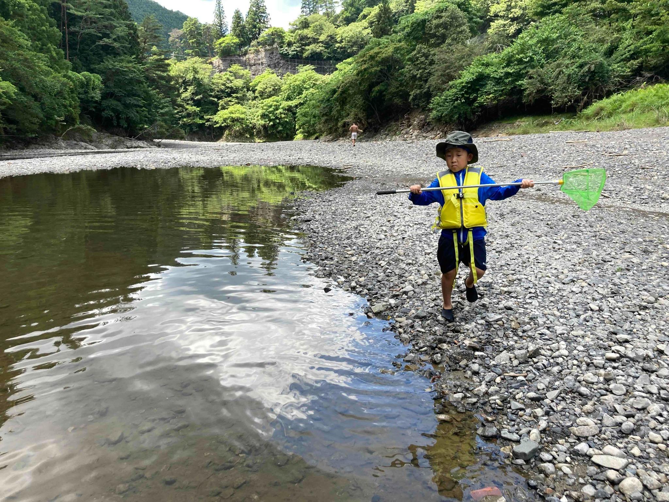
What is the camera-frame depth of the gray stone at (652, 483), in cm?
284.4
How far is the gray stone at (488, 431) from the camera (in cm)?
368.9
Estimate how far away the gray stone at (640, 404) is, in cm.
352.3
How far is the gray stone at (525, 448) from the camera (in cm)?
335.0
